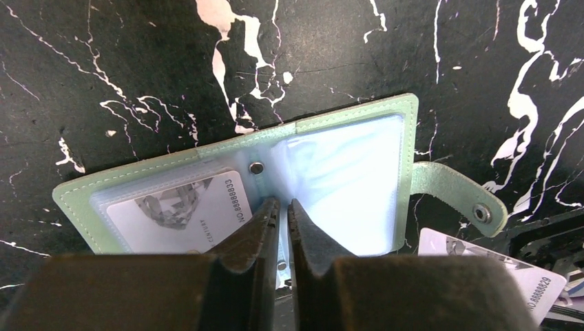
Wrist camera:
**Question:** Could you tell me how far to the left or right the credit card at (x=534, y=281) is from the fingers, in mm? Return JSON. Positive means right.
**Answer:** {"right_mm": 104}

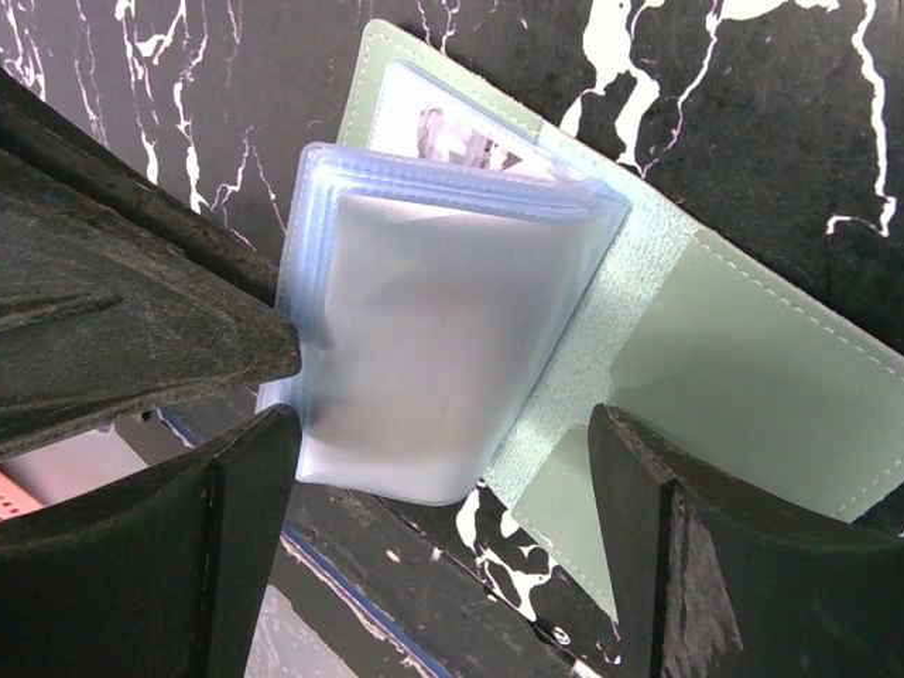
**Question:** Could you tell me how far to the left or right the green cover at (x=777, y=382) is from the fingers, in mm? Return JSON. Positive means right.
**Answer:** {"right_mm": 70}

